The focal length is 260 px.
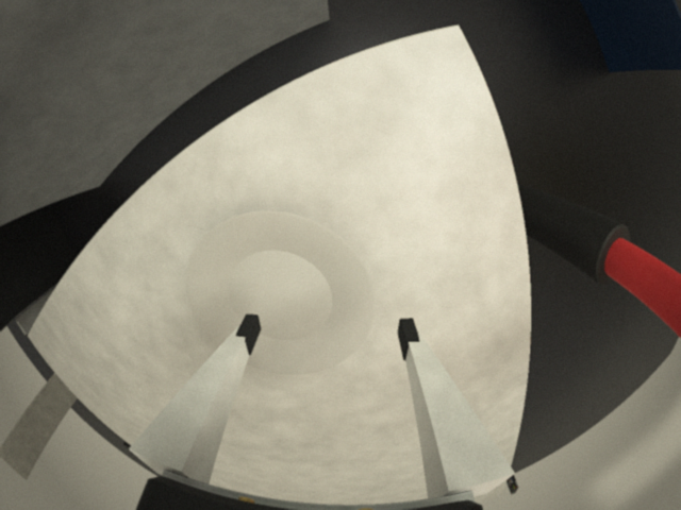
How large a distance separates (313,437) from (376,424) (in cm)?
11.1

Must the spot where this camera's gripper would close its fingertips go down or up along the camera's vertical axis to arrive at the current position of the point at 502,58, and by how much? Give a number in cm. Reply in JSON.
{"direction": "up", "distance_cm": 72.7}

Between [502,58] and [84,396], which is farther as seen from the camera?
[502,58]

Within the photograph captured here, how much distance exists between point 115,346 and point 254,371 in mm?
256

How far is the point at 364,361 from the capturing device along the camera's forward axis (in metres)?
0.29

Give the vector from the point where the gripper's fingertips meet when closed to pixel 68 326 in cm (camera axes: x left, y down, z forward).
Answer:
(50.2, 9.1, 13.6)

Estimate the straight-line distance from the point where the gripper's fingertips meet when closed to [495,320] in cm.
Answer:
22.5

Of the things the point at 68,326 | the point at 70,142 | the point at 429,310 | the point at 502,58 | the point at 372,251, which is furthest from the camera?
the point at 502,58

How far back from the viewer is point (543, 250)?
909 millimetres

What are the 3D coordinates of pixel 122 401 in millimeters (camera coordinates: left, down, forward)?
(474, 319, 375)

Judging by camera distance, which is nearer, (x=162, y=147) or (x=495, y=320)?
(x=495, y=320)

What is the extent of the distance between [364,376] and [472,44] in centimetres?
100.1

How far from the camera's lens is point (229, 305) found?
0.832ft

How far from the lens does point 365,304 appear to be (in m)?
0.24

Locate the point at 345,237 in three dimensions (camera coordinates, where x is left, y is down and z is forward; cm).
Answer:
(-0.4, -1.5, 23.0)

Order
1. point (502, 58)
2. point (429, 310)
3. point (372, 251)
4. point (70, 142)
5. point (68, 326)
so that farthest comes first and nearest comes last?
1. point (502, 58)
2. point (70, 142)
3. point (68, 326)
4. point (429, 310)
5. point (372, 251)

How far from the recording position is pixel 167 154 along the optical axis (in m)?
0.76

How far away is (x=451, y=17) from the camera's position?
0.57m

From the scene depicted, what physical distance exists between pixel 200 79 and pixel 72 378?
0.93 meters

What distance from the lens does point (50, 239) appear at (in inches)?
30.02

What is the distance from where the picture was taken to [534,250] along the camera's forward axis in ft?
2.98

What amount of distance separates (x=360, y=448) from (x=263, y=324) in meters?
0.33

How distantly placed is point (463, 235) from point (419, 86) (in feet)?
0.45

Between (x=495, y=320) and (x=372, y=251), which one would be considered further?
(x=495, y=320)

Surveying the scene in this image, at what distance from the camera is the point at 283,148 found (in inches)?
7.83

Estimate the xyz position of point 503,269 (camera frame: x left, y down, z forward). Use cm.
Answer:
(-17.3, 1.5, 24.4)

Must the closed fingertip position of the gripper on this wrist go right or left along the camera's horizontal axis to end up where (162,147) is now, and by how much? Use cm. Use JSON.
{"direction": "left", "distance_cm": 63.2}
